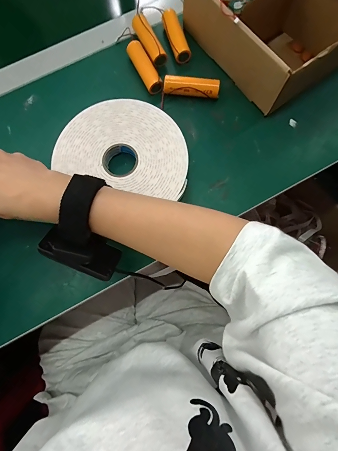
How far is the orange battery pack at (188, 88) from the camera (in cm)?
34.1
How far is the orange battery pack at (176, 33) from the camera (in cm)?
36.0
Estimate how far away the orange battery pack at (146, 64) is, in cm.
34.7
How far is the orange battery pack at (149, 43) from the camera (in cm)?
35.2
